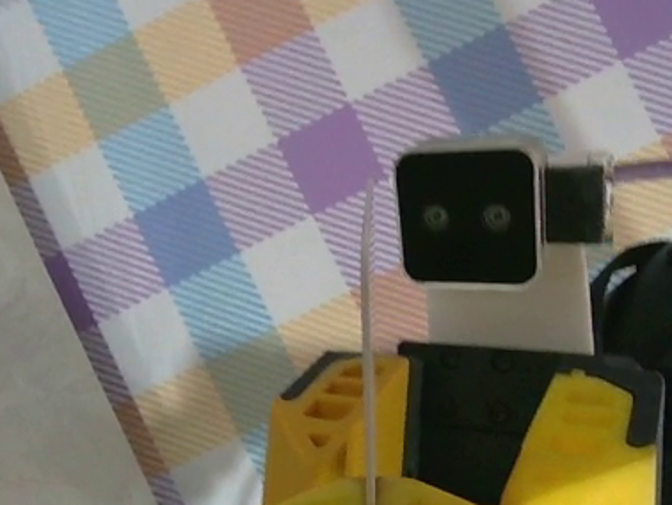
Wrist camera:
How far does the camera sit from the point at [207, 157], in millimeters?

753

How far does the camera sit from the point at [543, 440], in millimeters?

144

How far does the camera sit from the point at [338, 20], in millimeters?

733

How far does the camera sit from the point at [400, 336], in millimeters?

729

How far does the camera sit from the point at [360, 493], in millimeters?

84

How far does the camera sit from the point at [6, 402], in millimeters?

546

